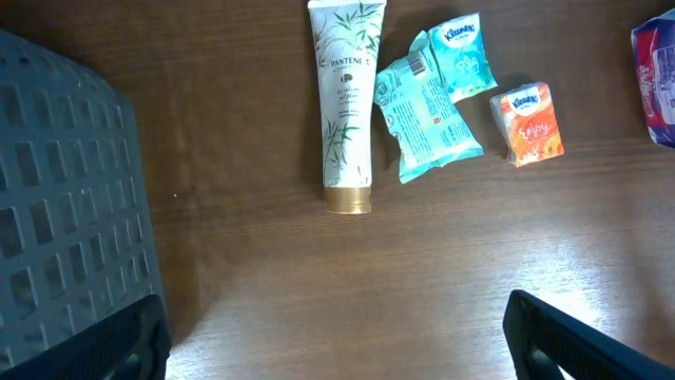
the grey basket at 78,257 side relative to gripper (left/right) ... Left.
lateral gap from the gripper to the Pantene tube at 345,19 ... 0.7 cm to the right.
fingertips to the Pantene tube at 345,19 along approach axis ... 29.6 cm.
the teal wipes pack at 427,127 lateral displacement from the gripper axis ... 8.5 cm to the right.
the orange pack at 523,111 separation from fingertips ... 32.4 cm.
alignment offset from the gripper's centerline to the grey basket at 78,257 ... 18.5 cm to the left, 7.7 cm down.
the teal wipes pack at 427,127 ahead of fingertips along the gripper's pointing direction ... 25.0 cm.
